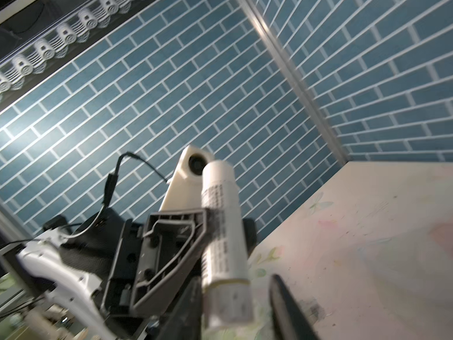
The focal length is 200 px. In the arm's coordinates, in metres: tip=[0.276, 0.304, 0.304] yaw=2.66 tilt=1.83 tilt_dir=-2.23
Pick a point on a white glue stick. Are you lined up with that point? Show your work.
White glue stick: pixel (226, 283)
Spot straight below the gripper: (231, 286)
Error right in the picture ~ -0.002 m
Error up in the picture ~ 0.001 m
Picture right, in the arm's axes = (cos(yaw), sin(yaw)) = (cos(2.66), sin(2.66)) = (-0.886, 0.463)
Picture up, in the arm's axes = (-sin(yaw), cos(yaw)) = (-0.463, -0.886)
Move = error right * picture right + error up * picture up = -0.002 * (-0.886, 0.463) + 0.001 * (-0.463, -0.886) = (0.001, -0.002) m
New position = tip + move = (0.276, 0.304) + (0.001, -0.002) = (0.277, 0.302) m
Length of the move = sqrt(0.001**2 + (-0.002)**2) = 0.002 m
Lined up (within 0.02 m)? 0.002 < 0.02, so yes
